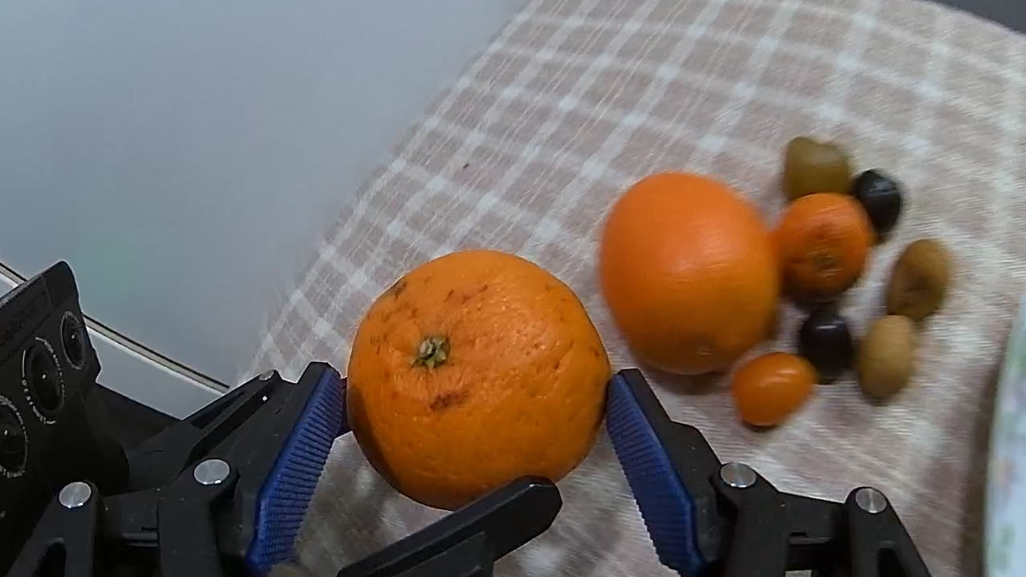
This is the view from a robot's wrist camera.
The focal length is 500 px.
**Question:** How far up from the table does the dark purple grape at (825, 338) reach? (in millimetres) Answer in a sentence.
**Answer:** Its top is 17 millimetres up.

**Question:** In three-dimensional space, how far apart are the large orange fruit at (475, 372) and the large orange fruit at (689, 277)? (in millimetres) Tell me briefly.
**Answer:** About 72 millimetres, straight-line.

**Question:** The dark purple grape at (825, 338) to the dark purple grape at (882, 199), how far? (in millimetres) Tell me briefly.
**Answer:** Somewhere around 61 millimetres.

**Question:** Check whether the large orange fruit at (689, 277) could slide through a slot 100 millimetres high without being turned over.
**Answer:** yes

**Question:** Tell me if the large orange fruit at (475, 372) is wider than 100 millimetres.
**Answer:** no

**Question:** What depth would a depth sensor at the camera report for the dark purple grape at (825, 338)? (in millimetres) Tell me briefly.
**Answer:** 130 millimetres from the camera.

